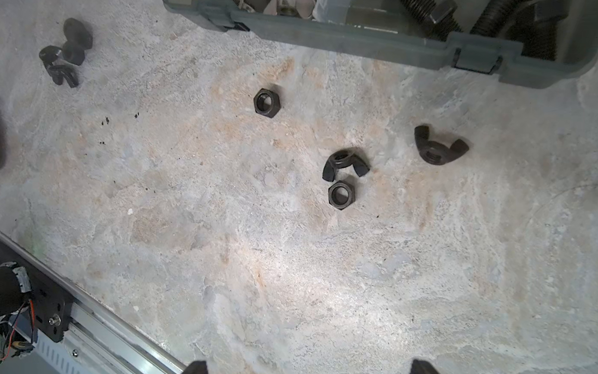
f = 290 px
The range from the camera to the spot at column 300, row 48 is 261 millimeters.
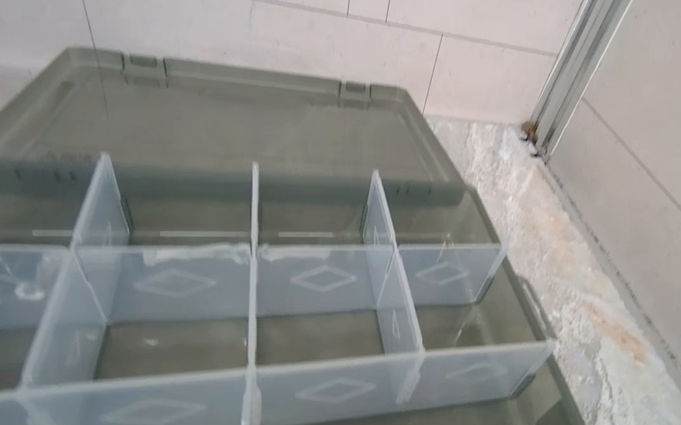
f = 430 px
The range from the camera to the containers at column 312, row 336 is 262 millimeters.
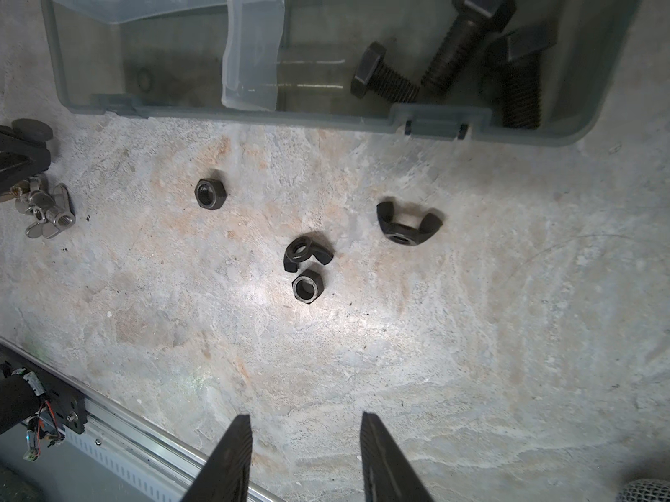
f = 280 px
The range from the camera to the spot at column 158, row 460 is 332 millimeters.
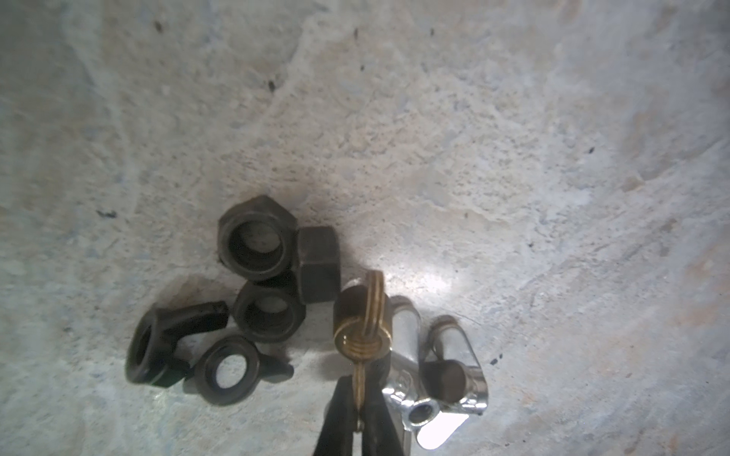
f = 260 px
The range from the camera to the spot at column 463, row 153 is 85 millimeters.
